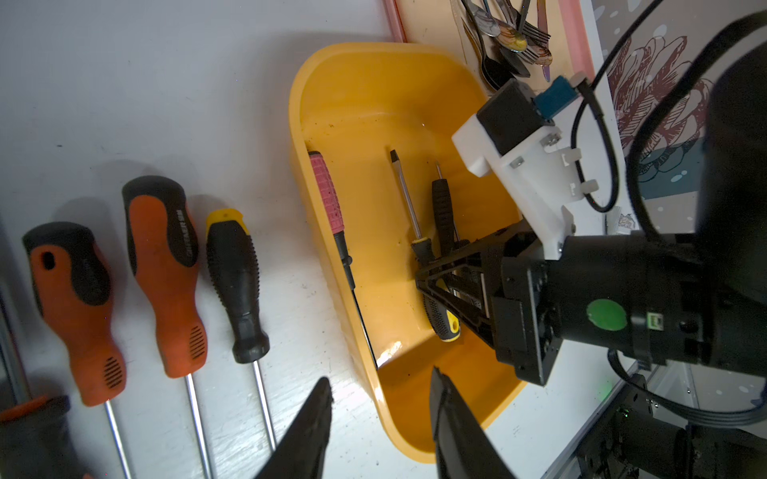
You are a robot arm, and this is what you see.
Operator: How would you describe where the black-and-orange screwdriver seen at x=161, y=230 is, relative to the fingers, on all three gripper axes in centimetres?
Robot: It needs 11.1 cm left, 2.9 cm up and 5.9 cm forward.
